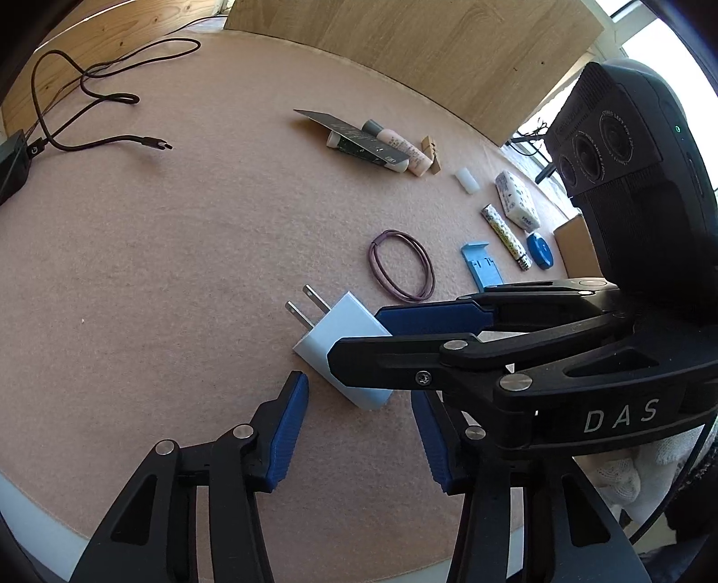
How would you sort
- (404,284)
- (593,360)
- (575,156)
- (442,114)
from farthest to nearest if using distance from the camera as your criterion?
(442,114) → (404,284) → (575,156) → (593,360)

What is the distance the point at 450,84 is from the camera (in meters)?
0.336

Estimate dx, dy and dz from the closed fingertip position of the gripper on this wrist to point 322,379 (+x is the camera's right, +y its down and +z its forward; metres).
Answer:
(-0.019, 0.002, 0.002)

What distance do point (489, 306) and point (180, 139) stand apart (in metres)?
0.224

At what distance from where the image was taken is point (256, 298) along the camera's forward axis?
5.18 inches

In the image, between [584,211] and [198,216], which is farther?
[198,216]

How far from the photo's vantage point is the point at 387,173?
8.43 inches

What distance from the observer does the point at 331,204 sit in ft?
0.572

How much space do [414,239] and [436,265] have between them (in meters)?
0.026

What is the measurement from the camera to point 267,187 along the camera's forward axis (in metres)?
0.157

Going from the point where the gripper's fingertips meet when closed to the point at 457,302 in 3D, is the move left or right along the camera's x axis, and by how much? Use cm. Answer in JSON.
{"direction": "right", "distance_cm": 4.6}

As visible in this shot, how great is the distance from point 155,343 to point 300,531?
0.369 feet

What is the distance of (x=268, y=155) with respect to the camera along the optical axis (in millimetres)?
167

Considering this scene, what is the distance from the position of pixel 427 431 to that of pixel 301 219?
0.135m

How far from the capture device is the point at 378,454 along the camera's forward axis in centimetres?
13.0

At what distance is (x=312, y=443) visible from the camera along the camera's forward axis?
0.119 meters

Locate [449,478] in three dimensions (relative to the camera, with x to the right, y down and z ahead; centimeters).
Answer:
(2.4, 4.7, 6.2)

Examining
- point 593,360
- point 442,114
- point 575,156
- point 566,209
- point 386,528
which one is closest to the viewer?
point 593,360

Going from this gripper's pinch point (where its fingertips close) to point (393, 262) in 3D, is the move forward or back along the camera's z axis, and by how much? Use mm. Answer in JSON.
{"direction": "forward", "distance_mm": 50}

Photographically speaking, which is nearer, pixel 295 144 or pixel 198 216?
pixel 198 216

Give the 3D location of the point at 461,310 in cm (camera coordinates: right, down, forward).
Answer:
(4.7, 0.2, 12.4)

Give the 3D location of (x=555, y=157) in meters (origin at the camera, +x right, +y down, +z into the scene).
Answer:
(0.101, -0.077, 0.101)

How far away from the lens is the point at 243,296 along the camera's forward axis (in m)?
0.129

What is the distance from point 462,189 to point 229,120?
23.7 centimetres

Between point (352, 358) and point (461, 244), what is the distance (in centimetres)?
17.0

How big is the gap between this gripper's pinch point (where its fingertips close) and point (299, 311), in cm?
4.5

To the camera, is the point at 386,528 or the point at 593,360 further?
the point at 386,528
